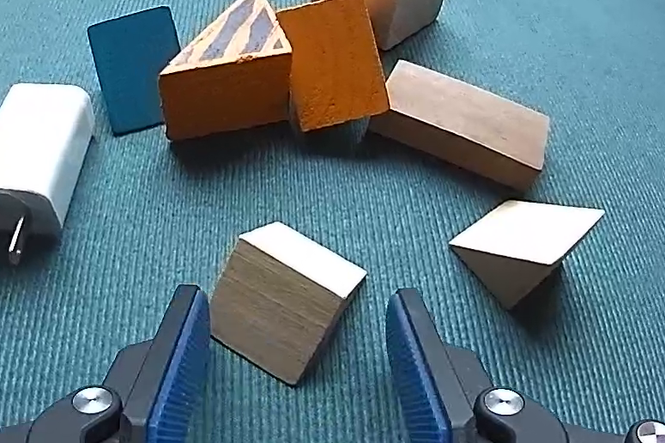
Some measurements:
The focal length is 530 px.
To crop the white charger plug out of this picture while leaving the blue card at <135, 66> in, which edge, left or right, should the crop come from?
left

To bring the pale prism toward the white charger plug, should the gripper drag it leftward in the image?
yes

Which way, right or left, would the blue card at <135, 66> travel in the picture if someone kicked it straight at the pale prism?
right

